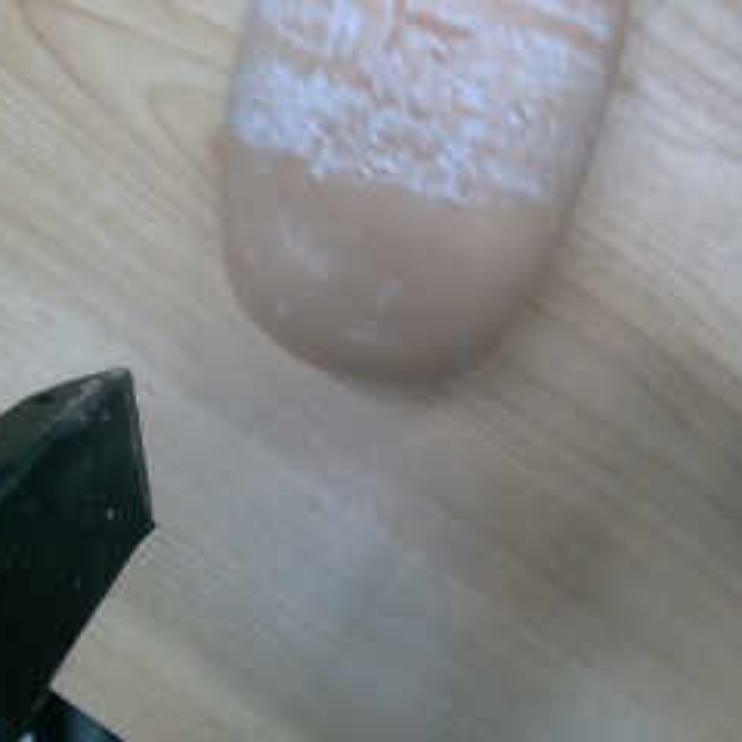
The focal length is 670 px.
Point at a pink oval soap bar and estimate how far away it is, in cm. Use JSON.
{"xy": [412, 119], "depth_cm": 9.4}
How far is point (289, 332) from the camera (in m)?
0.11
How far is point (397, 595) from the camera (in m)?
0.14
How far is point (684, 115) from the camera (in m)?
0.11
